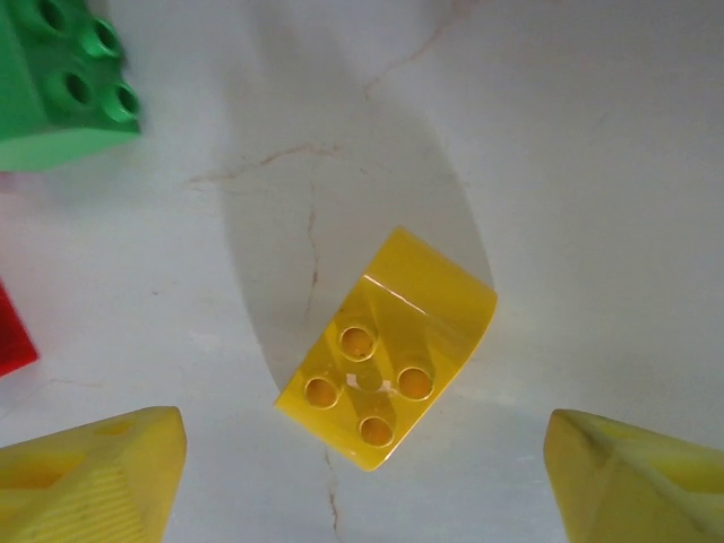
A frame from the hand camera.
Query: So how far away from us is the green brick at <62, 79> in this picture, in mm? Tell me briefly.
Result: About 96 mm from the camera.
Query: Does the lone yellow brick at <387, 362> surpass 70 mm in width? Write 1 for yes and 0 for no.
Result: 0
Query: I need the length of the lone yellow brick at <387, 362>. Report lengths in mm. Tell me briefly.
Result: close to 57 mm
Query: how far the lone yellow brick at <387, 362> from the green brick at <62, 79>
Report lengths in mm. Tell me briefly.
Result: Around 95 mm.
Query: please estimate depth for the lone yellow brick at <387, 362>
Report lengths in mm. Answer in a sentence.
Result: I'd say 104 mm.
